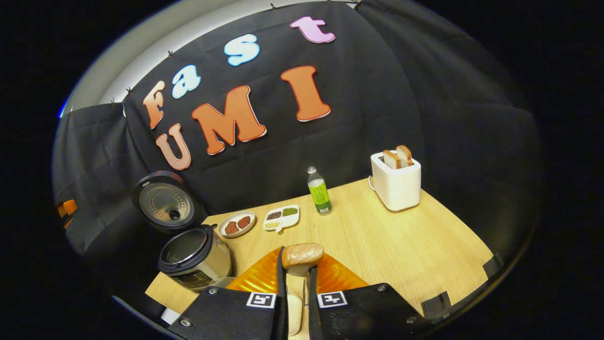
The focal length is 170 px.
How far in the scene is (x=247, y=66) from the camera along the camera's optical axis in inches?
25.14

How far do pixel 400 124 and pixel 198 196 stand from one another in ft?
4.243

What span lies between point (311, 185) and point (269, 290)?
1.722 ft

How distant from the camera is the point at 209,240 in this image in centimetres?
37.0

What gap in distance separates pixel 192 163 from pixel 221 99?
465 millimetres

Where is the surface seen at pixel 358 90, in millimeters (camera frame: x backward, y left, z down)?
(-667, -268, -426)

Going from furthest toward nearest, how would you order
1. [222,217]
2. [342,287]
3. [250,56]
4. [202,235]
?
[222,217]
[250,56]
[202,235]
[342,287]

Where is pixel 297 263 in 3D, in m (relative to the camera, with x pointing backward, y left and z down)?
(-0.100, 0.003, 0.075)

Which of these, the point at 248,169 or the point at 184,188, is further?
the point at 248,169

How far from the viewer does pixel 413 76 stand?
55.4 centimetres

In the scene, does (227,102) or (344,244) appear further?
(227,102)

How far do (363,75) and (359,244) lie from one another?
797 mm

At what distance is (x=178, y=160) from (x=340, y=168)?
0.971 metres

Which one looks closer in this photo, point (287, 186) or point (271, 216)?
point (271, 216)

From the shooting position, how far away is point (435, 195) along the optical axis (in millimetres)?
695

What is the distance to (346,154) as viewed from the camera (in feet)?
2.578

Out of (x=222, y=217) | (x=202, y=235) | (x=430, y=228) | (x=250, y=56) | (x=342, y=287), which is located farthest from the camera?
(x=222, y=217)

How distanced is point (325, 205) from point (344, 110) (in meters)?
0.492

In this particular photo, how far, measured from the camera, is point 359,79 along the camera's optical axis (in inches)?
25.39

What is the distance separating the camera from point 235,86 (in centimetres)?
67.8

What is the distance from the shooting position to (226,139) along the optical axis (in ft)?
2.564

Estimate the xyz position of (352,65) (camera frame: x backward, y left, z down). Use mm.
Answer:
(-619, -248, -570)

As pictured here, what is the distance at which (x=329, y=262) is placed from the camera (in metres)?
0.109
